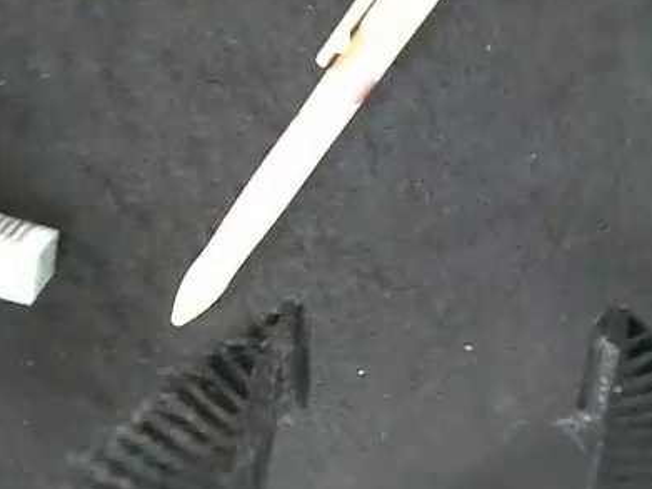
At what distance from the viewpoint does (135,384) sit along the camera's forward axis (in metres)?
0.244

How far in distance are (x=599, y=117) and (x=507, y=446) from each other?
0.368ft

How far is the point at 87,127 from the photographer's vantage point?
203mm

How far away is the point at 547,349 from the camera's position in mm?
224

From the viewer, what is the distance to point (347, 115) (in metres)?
0.191

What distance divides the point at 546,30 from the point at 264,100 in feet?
0.237

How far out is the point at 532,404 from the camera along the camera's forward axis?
0.235 metres

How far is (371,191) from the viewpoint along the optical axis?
0.669 ft

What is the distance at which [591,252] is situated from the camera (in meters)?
0.207

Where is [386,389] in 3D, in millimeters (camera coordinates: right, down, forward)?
(19, 45, 237)

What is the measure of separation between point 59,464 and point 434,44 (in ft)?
0.619

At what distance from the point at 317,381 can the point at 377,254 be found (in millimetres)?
50

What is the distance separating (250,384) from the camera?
0.362 ft

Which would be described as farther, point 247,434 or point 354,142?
point 354,142

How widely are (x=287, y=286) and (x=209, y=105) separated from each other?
0.188ft

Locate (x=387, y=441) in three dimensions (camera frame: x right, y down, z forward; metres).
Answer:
(0.020, 0.064, 0.247)

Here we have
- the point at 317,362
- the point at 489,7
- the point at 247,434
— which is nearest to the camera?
the point at 247,434

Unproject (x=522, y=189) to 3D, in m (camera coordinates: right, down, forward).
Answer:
(0.053, -0.015, 0.200)

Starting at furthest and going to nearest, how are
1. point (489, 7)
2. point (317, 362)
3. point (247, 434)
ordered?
point (317, 362), point (489, 7), point (247, 434)

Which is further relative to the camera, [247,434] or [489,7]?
[489,7]

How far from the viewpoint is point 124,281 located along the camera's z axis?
0.225m

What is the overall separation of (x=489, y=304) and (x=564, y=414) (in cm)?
4.8
